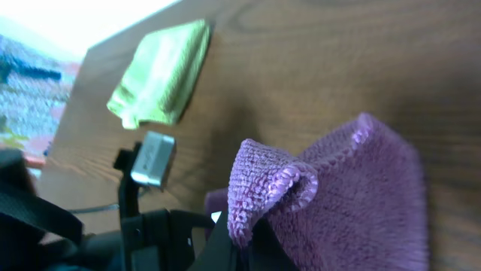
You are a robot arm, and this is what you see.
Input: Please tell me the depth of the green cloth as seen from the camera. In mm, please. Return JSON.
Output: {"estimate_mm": 336}
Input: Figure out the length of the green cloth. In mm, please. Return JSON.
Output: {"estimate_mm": 184}
